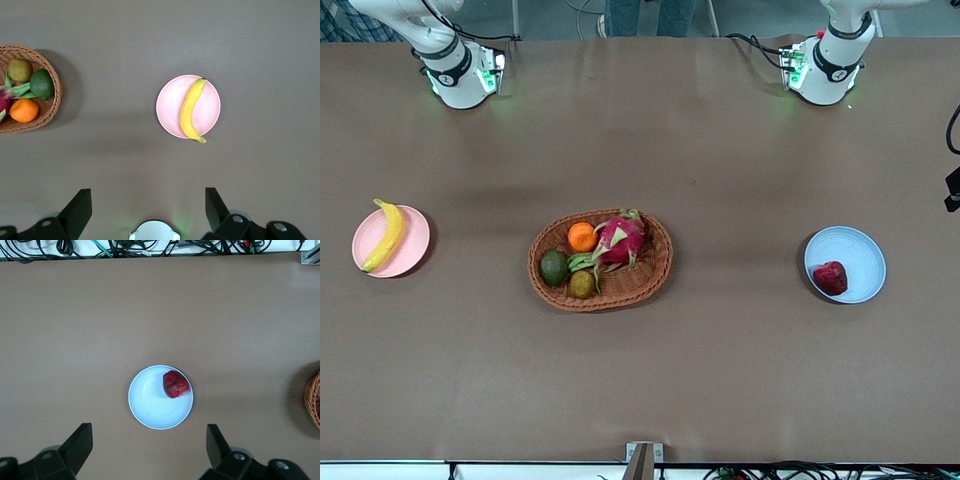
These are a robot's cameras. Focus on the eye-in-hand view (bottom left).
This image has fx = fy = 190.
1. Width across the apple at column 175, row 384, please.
~7.0 cm
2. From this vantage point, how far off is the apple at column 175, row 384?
~54.4 cm
